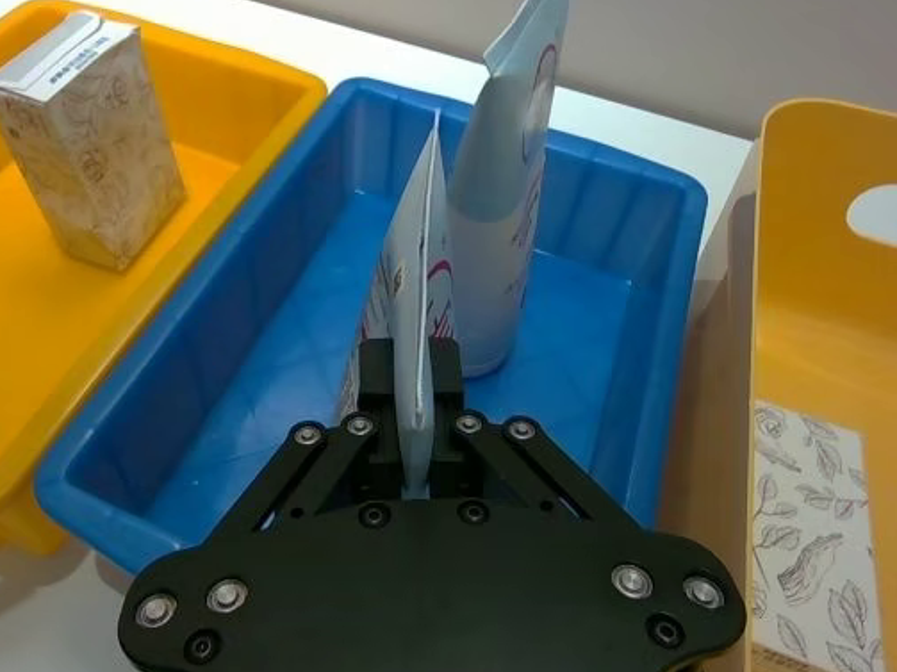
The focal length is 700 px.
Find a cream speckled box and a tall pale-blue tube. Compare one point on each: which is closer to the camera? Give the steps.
Cream speckled box: pixel (84, 138), depth: about 28.3 cm
Tall pale-blue tube: pixel (512, 189), depth: about 21.7 cm
Compare the depths: 21.7 < 28.3
Answer: tall pale-blue tube
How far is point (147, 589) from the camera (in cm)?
10.8
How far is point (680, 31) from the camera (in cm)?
43.4
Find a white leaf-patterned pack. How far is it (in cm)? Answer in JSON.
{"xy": [815, 540], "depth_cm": 24.5}
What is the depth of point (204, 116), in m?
0.380
